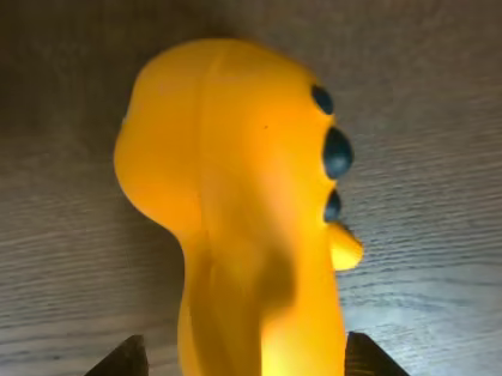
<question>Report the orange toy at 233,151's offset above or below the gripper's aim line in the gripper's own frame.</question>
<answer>46 mm up</answer>
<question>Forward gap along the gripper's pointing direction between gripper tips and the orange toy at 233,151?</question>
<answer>20 mm</answer>
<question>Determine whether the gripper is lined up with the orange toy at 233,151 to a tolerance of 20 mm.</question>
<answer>no</answer>
